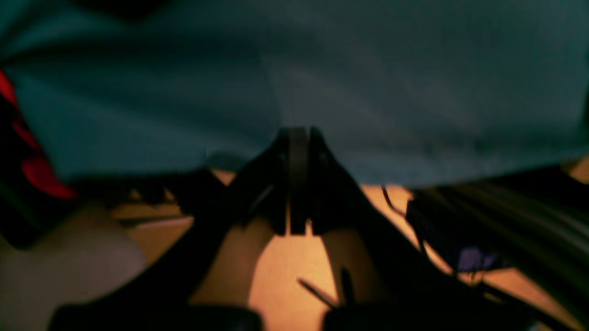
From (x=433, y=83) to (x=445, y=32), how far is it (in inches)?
1.01

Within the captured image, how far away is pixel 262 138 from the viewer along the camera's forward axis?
13.6cm

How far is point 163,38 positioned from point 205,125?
43 mm

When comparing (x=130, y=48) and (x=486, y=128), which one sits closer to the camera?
(x=130, y=48)

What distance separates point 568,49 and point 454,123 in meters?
0.074

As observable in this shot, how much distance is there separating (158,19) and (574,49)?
22.1 cm

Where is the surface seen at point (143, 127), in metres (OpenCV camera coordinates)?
(-0.081, -0.021, 0.129)

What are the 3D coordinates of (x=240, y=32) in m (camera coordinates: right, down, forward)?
(-0.028, -0.065, 0.120)

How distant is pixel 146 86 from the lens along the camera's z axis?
0.123 meters

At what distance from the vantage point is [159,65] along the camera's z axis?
12.1cm

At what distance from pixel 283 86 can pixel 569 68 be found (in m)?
0.165

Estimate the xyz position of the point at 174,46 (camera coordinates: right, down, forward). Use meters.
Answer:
(-0.059, -0.058, 0.118)

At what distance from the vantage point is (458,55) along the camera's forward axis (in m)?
0.133

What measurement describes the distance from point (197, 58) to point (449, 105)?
13.7cm

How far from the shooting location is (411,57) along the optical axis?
0.428 ft

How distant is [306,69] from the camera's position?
0.127 meters

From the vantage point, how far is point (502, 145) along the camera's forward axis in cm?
15.2

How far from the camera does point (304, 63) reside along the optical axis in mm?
127

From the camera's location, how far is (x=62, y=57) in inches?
4.60

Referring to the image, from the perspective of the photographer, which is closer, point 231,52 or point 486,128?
point 231,52
